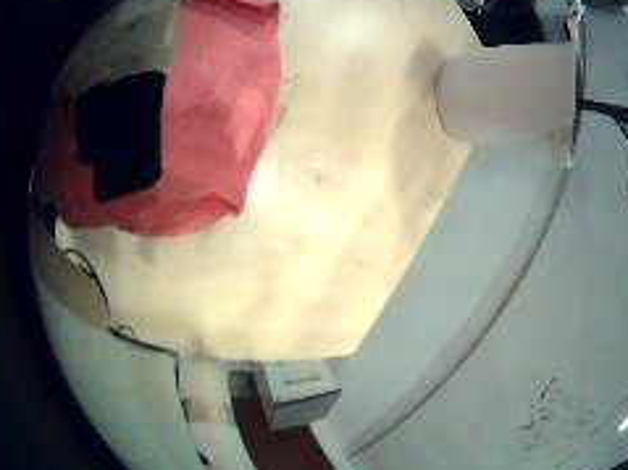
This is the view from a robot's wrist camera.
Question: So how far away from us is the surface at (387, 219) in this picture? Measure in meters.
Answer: 0.308

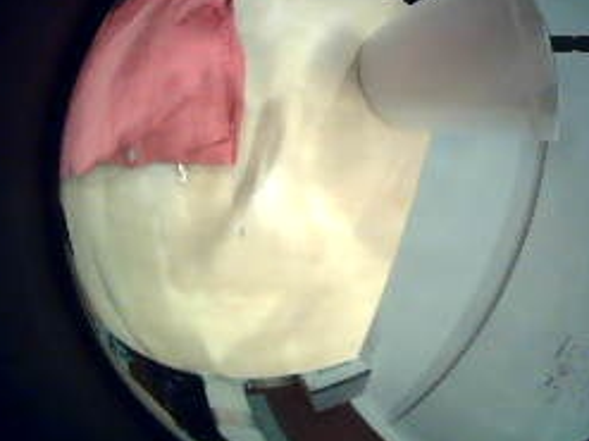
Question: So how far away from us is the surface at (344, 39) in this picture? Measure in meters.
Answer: 0.151

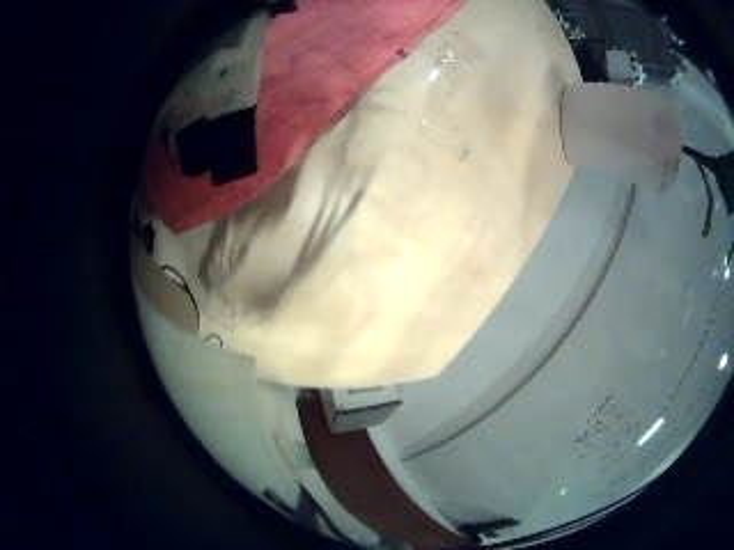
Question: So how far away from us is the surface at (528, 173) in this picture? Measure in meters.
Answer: 0.216

